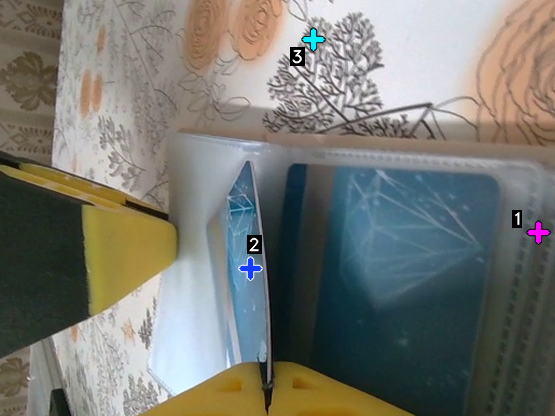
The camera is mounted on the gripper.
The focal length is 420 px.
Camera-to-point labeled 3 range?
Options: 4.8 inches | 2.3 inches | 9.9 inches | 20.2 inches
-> 4.8 inches
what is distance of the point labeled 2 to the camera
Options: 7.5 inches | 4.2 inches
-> 4.2 inches
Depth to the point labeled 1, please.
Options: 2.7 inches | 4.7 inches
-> 2.7 inches
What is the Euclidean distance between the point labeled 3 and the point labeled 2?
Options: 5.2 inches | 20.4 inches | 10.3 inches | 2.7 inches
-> 2.7 inches
